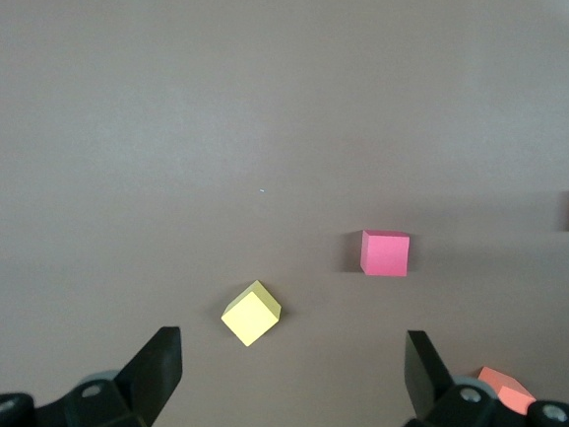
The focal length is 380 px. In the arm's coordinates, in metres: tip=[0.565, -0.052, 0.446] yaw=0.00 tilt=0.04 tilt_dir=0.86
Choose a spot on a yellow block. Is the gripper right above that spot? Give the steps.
Yellow block: pixel (251, 312)
Where the gripper would land: (304, 228)
Error right in the picture ≈ -0.081 m
Error up in the picture ≈ -0.116 m
Picture right, in the arm's axes = (cos(yaw), sin(yaw)) = (cos(0.00), sin(0.00)) = (1.000, 0.000)
Picture up, in the arm's axes = (-sin(yaw), cos(yaw)) = (0.000, 1.000)
Move = error right · picture right + error up · picture up = -0.081 · (1.000, 0.000) + (-0.116) · (0.000, 1.000) = (-0.081, -0.116) m
Target = tip + move = (0.565, -0.052) + (-0.081, -0.116) = (0.484, -0.168) m
Length of the move = √((-0.081)² + (-0.116)²) = 0.141 m
Lined up (within 0.02 m)? 0.141 ≥ 0.02, so no
